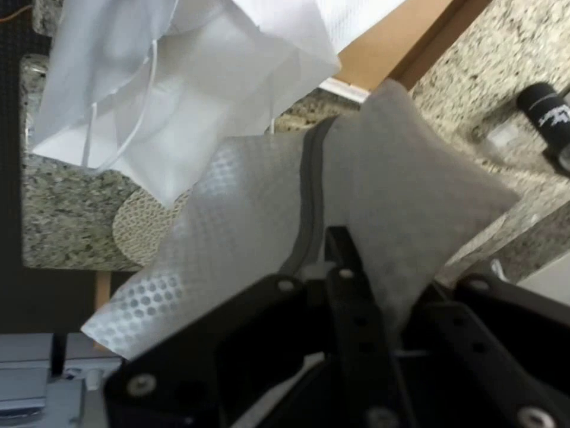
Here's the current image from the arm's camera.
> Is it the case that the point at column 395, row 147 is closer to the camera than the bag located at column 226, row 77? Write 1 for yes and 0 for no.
1
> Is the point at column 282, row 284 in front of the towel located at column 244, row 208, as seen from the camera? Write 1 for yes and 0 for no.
1
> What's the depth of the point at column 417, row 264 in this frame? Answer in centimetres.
12.3
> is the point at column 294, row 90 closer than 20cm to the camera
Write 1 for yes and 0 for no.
0
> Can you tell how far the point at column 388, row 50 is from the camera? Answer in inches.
29.6
